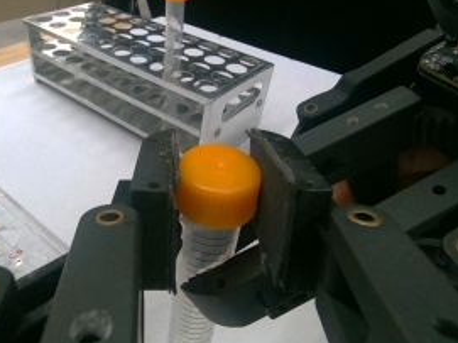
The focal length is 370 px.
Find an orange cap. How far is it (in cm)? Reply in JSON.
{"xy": [218, 185], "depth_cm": 8.8}
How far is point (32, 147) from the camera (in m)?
0.330
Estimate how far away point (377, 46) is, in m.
0.931
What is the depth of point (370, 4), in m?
0.910
